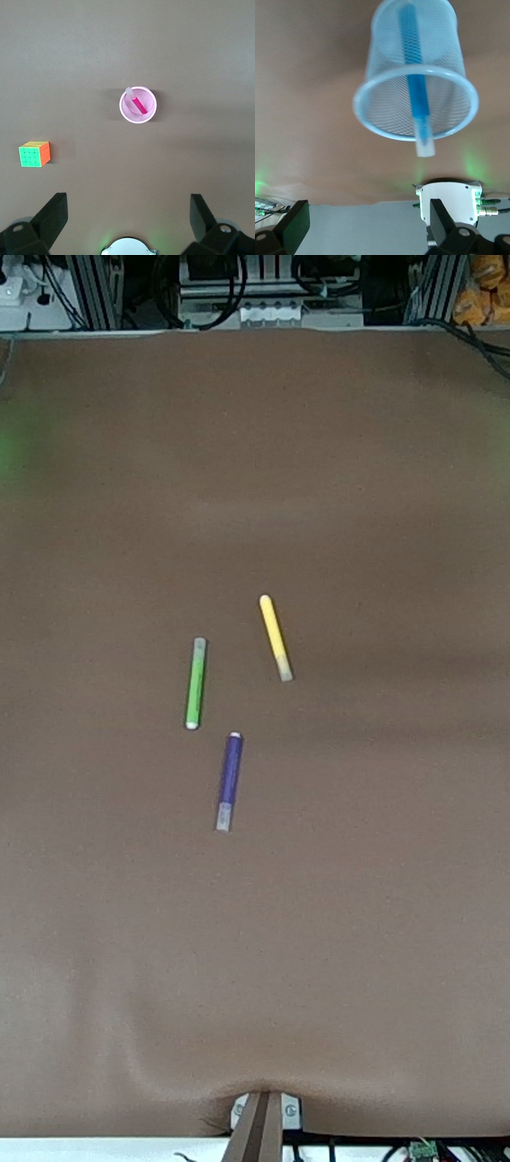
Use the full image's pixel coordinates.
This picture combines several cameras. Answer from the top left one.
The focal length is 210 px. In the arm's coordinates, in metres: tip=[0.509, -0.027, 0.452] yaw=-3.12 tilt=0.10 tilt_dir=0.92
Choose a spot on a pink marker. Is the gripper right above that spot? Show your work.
Pink marker: pixel (138, 104)
Spot straight below the gripper: (148, 123)
Error right in the image ~ -0.021 m
Error up in the image ~ 0.060 m
Image right, in the arm's axes = (cos(yaw), sin(yaw)) = (cos(-3.12), sin(-3.12)) = (-1.000, -0.022)
Image up, in the arm's axes = (-sin(yaw), cos(yaw)) = (0.022, -1.000)
Move = error right * image right + error up * image up = -0.021 * (-1.000, -0.022) + 0.060 * (0.022, -1.000) = (0.022, -0.060) m
Goal = tip + move = (0.509, -0.027) + (0.022, -0.060) = (0.531, -0.087) m
Length of the move = sqrt(0.022**2 + (-0.060)**2) = 0.064 m
Lined up (within 0.02 m)? 0.064 >= 0.02, so no
